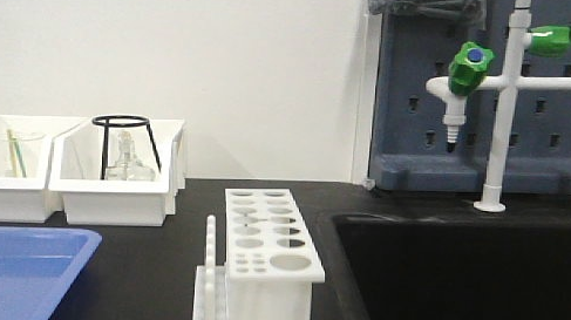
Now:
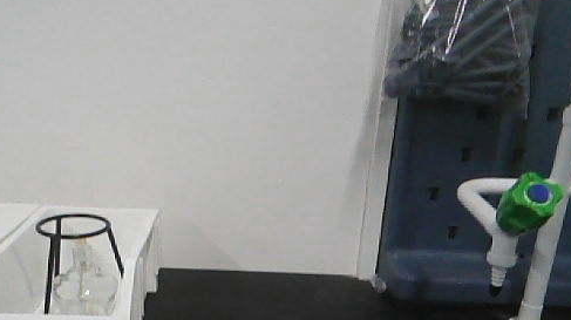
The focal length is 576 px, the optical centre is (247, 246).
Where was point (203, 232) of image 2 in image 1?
[221, 146]
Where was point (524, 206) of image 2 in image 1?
[464, 65]
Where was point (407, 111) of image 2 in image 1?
[389, 31]
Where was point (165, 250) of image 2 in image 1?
[191, 161]
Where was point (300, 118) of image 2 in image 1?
[301, 44]
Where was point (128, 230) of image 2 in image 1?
[160, 138]
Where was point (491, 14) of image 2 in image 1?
out of view
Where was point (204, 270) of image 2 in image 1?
[223, 179]
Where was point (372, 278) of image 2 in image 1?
[364, 181]
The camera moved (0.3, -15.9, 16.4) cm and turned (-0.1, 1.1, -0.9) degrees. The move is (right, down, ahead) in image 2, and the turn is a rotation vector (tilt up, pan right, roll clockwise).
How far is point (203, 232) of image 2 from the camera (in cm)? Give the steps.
In image 1: (221, 146)
Lens distortion: small
With the camera's turn undone = (221, 146) rotated by (0.1, -1.1, 0.9) degrees = (211, 144)
Shift in y = 144 − 232 = -88 px
Pixels from centre = 144 − 246 = -102 px
Depth = (focal length × move down − pixels from centre × move ahead) ÷ shift = (576 × (-15.9) − (-102) × 16.4) ÷ (-88) = (-9158.4 − (-1672.8)) ÷ (-88) = -7485.6 ÷ (-88) = 85.1 cm
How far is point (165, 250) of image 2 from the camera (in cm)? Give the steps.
In image 1: (191, 161)
Lens distortion: small
With the camera's turn undone = (191, 161) rotated by (0.1, -1.1, 0.9) degrees = (181, 159)
Shift in y = 159 − 250 = -91 px
Pixels from centre = 159 − 246 = -87 px
Depth = (focal length × move down − pixels from centre × move ahead) ÷ shift = (576 × (-15.9) − (-87) × 16.4) ÷ (-91) = (-9158.4 − (-1426.8)) ÷ (-91) = -7731.6 ÷ (-91) = 85.0 cm
